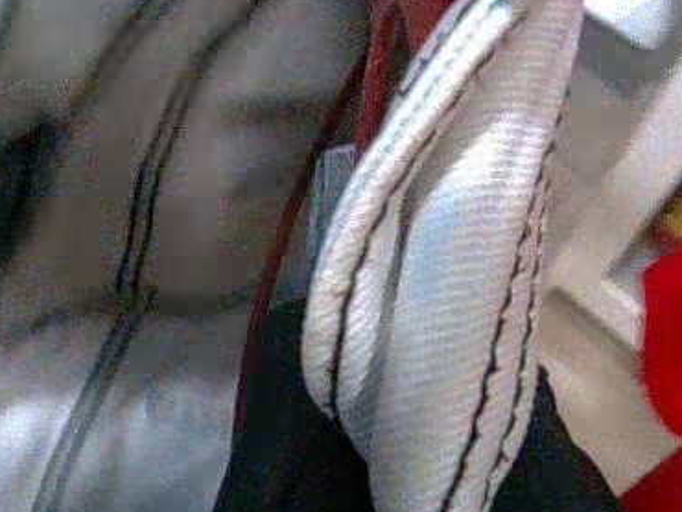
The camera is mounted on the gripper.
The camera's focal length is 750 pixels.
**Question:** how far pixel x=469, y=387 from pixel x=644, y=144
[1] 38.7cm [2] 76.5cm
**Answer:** 2

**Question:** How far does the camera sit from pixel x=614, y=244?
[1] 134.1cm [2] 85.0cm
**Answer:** 2

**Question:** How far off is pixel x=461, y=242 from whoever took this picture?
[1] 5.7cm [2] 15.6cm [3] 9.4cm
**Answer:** 1

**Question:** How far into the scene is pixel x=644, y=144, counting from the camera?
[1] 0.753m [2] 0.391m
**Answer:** 1

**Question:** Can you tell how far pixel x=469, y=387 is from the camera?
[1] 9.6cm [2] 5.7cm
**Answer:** 2

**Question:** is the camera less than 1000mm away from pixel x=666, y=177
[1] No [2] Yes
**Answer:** 2

